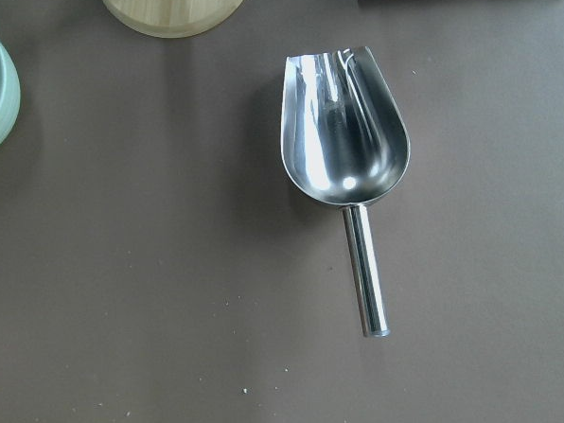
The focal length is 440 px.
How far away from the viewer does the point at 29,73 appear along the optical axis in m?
0.392

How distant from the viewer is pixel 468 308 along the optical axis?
1.172 ft

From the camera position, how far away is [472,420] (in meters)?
0.347

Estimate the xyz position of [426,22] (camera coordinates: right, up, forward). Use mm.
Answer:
(127, 167, 387)

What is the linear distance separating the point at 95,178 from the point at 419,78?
295 mm

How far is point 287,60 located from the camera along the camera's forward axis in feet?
1.190

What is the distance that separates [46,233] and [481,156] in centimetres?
37.7

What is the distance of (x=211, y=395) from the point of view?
35.6 cm

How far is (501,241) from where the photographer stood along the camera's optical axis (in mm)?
363

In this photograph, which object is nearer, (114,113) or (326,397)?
(326,397)

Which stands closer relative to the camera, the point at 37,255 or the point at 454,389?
the point at 454,389

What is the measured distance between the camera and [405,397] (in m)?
0.351

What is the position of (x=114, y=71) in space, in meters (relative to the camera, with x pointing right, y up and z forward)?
(-0.150, 0.126, 0.390)

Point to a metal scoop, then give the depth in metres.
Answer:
[347,127], 0.357 metres

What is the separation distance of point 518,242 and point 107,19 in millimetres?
408

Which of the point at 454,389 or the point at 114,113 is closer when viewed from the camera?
the point at 454,389

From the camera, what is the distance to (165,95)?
386 millimetres

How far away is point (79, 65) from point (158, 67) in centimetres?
7.2
